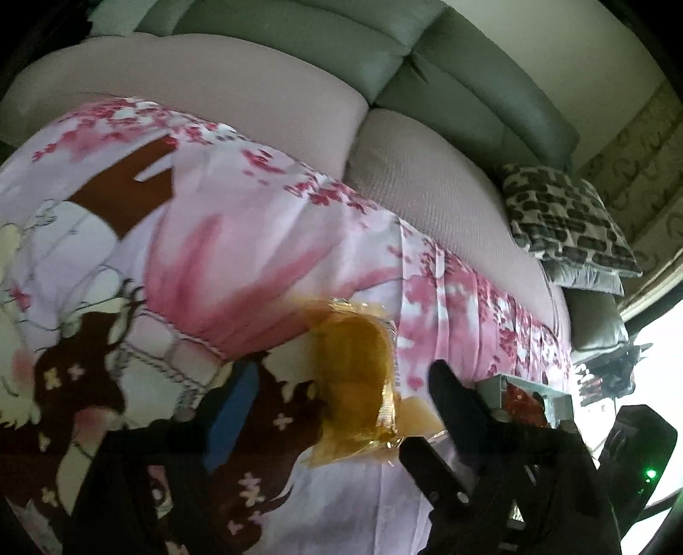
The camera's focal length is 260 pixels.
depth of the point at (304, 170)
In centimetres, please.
about 24.6 cm
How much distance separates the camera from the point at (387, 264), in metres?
about 0.237 m
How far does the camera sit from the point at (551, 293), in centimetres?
about 48.6 cm
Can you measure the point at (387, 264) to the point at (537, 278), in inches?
about 18.0 in
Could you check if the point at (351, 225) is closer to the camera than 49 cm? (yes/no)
yes
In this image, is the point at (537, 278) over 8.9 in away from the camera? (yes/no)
yes
